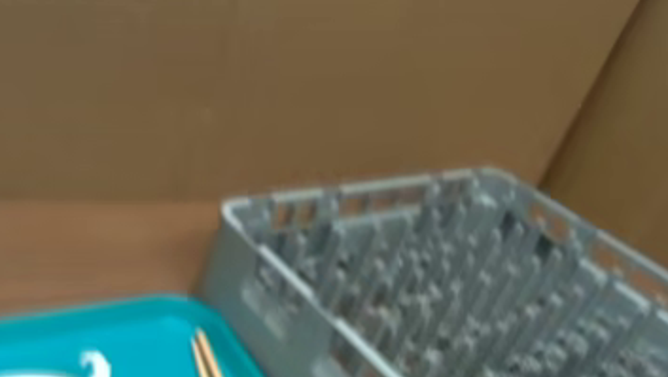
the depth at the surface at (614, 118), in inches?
41.7 in, roughly.
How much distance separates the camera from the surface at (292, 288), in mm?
Its depth is about 484 mm.
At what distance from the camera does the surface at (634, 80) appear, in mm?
Close to 1033 mm.
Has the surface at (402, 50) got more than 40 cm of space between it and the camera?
Yes.
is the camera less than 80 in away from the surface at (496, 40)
Yes.
